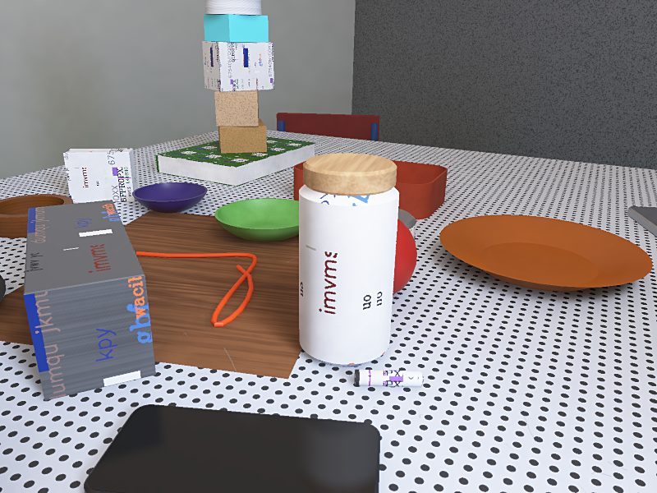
Does the spot at pixel (x=334, y=472) appear closer to the camera than the box at (x=85, y=299) in this picture? (Y/N)
Answer:
Y
Find the depth of the spot at pixel (x=419, y=268). [cm] Just the number.
Answer:
54.9
how far is it the spot at pixel (x=431, y=449) to the box at (x=85, y=299)
[cm] Just the number.
Answer:
22.1
Any idea how far the spot at pixel (x=419, y=268) is from the spot at pixel (x=327, y=148)? [cm] Just the number.
Answer:
62.3
Depth order question: does the spot at pixel (x=231, y=385) come after the spot at pixel (x=327, y=148) going away from the camera? (Y/N)
Answer:
N
Compare the spot at pixel (x=396, y=270) with the spot at pixel (x=431, y=449): which one is closer to the camera?
Answer:
spot at pixel (x=431, y=449)
